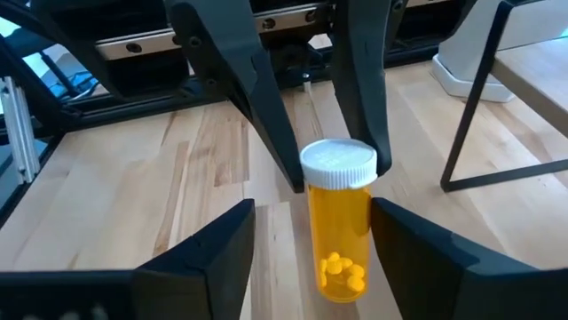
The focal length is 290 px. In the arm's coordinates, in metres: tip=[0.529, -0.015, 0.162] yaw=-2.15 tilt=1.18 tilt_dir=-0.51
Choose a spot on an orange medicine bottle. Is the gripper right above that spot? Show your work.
Orange medicine bottle: at (342, 233)
Spot straight below the gripper: (317, 209)
Gap right in the image: about 0.008 m
Gap up in the image: about -0.012 m
Image right, in the arm's axes = (cos(yaw), sin(yaw)) = (cos(-2.15), sin(-2.15)) = (-0.547, -0.837)
Image up, in the arm's axes = (-sin(yaw), cos(yaw)) = (0.837, -0.547)
Move = gap right * image right + gap up * image up = 0.008 * (-0.547, -0.837) + (-0.012) * (0.837, -0.547) = (-0.014, 0.000) m
New position = tip + move = (0.529, -0.015) + (-0.014, 0.000) = (0.515, -0.015) m
Length of the move = sqrt((-0.014)^2 + 0.000^2) = 0.014 m
Lined up (within 0.02 m)? 0.014 < 0.02, so yes
